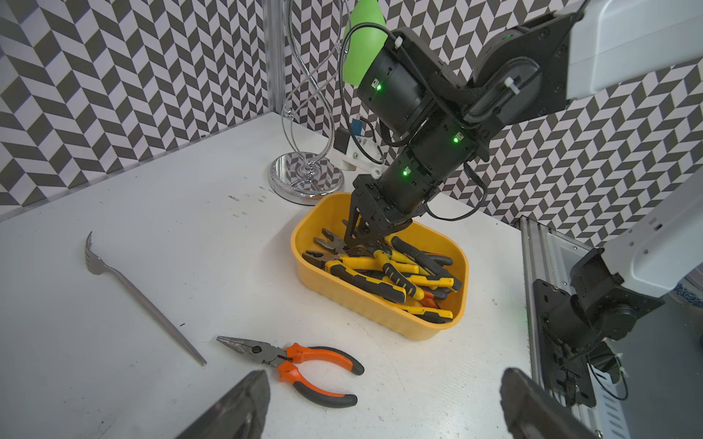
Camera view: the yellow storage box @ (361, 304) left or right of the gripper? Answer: Left.
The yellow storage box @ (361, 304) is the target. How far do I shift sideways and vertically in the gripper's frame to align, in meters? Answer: Left: 0.014 metres, then down: 0.124 metres.
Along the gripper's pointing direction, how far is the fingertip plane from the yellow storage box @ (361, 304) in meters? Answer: Approximately 0.177 metres.
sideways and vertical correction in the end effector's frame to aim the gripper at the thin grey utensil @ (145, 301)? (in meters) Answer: Left: 0.266 metres, then down: 0.105 metres.
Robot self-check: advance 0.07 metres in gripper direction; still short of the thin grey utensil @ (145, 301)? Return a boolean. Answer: True
